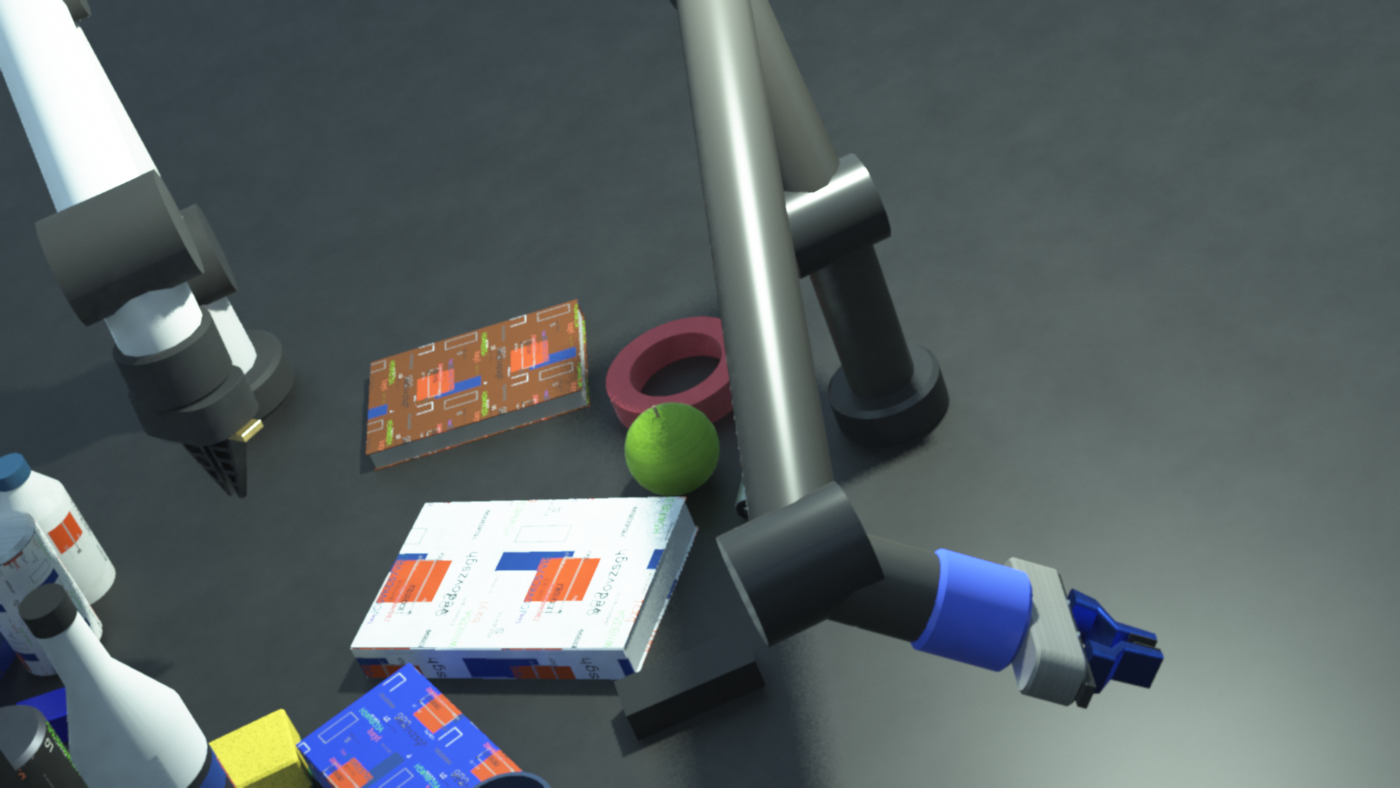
> Tell me which of the book located at (528, 589) and the bottle located at (118, 708) sits nearer to the lens.
A: the bottle
B: the book
A
> Which is nearest the camera out of the spot at pixel (509, 378) and the spot at pixel (645, 600)?
A: the spot at pixel (645, 600)
B: the spot at pixel (509, 378)
A
> Checking: how far is the spot at pixel (31, 414) from my camera right now?
A: 1.5 m
B: 2.3 m
B
> Which lies at the greater depth: the spot at pixel (191, 784) or the spot at pixel (203, 712)?
A: the spot at pixel (203, 712)
B: the spot at pixel (191, 784)
A
> Can you estimate how far the bottle located at (118, 708) is from the book located at (528, 589)?
A: 0.4 m
B: 3.3 m
C: 0.7 m
D: 1.6 m
A
> Kindly provide the distance between the spot at pixel (419, 636) and the spot at pixel (191, 784).
A: 2.7 m
B: 1.2 m
C: 0.6 m
D: 0.3 m
D
> Range to the spot at pixel (562, 410)?
A: 2.0 m
B: 1.0 m
C: 8.3 m
D: 4.1 m
A
> Depth estimate for the spot at pixel (419, 636), please.
A: 1.8 m
B: 0.9 m
A
